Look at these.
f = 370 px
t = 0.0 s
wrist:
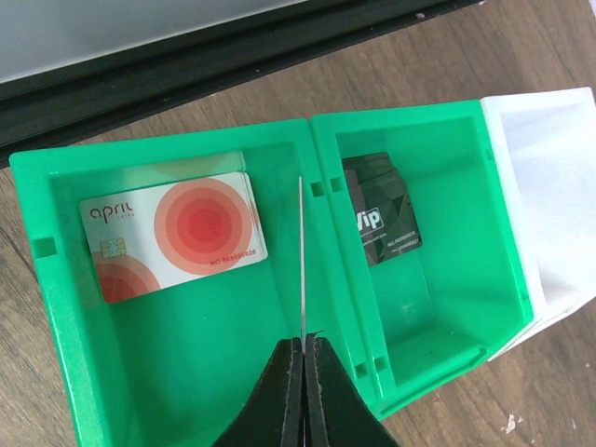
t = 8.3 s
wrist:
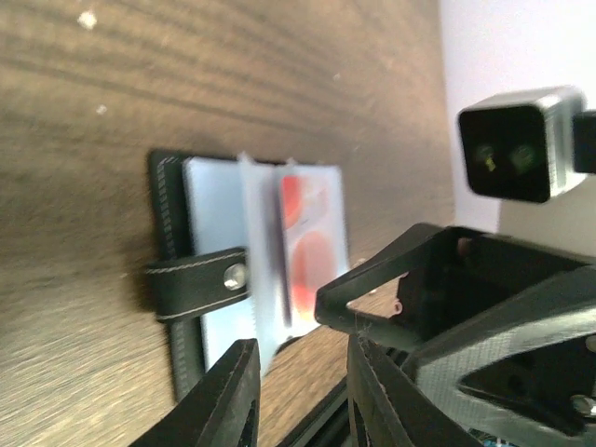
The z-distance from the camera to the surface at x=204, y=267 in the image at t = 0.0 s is 20.3 cm.
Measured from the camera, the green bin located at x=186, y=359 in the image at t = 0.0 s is 21.5 cm away.
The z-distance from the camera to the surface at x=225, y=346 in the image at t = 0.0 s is 22.4 cm.
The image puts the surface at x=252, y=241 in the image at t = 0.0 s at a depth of 21.6 cm.
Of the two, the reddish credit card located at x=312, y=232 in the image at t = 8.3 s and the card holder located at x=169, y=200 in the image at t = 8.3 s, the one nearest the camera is the card holder.
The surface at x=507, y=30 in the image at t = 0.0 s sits 36.4 cm from the camera.
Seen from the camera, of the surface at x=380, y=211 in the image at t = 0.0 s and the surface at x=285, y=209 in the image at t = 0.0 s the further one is the surface at x=380, y=211 in the image at t = 0.0 s.
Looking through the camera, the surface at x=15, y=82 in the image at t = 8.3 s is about 10.5 cm away.
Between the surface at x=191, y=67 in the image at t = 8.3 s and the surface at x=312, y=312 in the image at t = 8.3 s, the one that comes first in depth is the surface at x=191, y=67 in the image at t = 8.3 s.
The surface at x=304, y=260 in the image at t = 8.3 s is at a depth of 20.5 cm.
